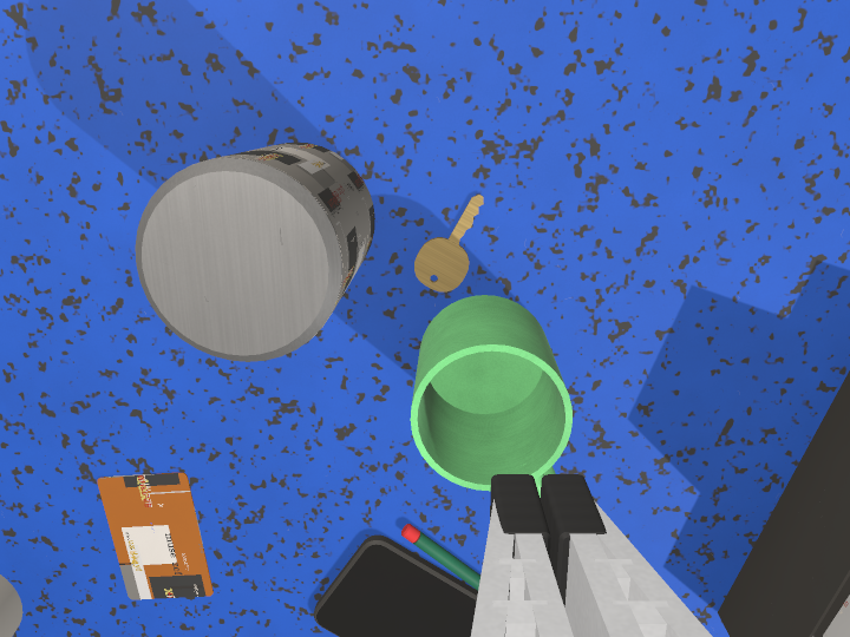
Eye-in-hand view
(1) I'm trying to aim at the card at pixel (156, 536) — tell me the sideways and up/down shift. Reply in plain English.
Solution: The sideways and vertical offset from the gripper's axis to the card at pixel (156, 536) is 178 millimeters to the left and 181 millimeters down.
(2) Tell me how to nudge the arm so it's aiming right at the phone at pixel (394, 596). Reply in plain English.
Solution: To line the gripper up with the phone at pixel (394, 596), it should move 36 millimeters to the left and 213 millimeters down.
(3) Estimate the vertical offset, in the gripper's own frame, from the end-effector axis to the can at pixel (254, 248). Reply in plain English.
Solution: Relative to where the jaws point in the wrist view, the can at pixel (254, 248) is 16 millimeters up.
